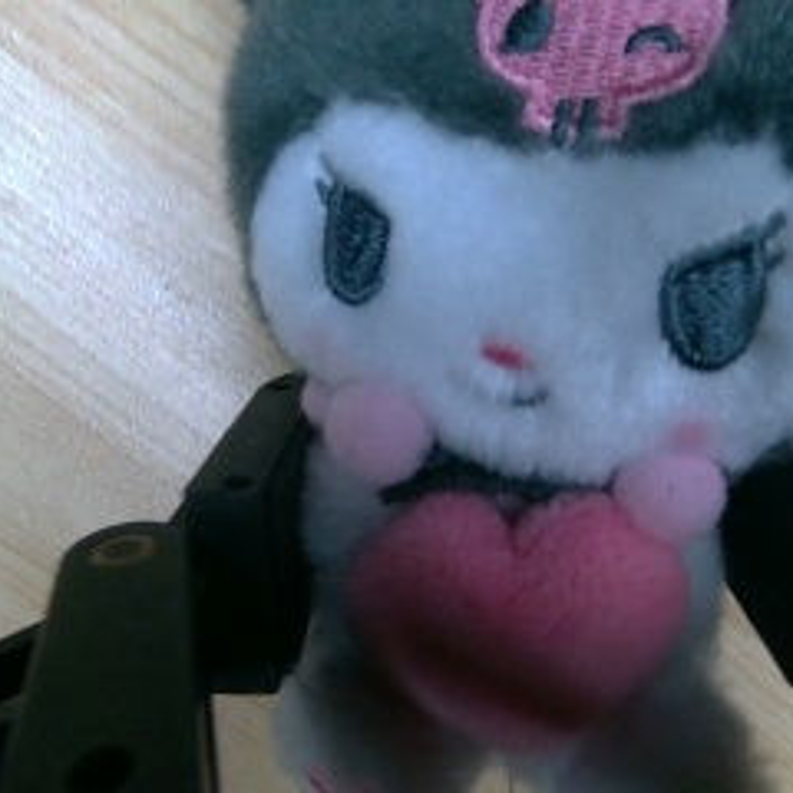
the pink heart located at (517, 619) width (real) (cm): 2.8
